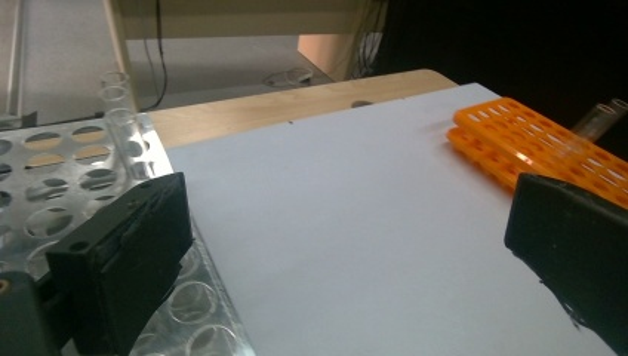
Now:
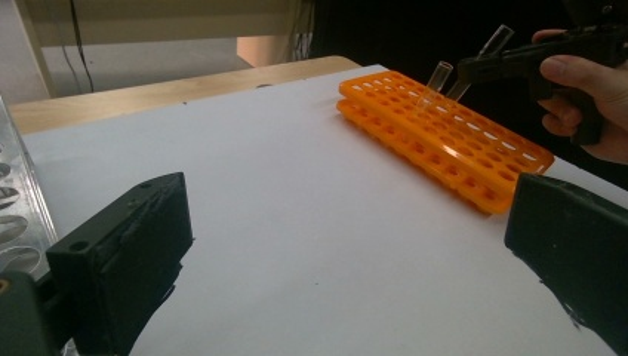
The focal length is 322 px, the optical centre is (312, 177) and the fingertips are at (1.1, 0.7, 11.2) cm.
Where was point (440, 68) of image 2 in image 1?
[598, 113]
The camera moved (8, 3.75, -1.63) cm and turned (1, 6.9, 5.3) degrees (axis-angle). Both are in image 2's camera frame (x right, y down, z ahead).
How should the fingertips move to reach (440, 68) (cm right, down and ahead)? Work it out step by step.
In image 1: (598, 113)
Lens distortion: small
With the camera's turn undone = (598, 113) rotated by (-1, -6.9, -5.3) degrees = (528, 102)
Parallax in x = 528 - 440 = 88 px
Pixels from centre = 528 - 312 = 216 px
Depth = (focal length * move right - pixels from centre * move ahead) / parallax = (322 * 8 - 216 * (-1.63)) / 88 = (2576 - (-352.08)) / 88 = 2928.08 / 88 = 33.3 cm
Right of the camera: about 13.4 cm
Down from the camera: about -11.3 cm
From the fingertips = (right, down, depth) - fingertips = (13.4, -11.3, 33.3) - (1.1, 0.7, 11.2) = (12.3, -12.0, 22.1) cm
Between the fingers? no
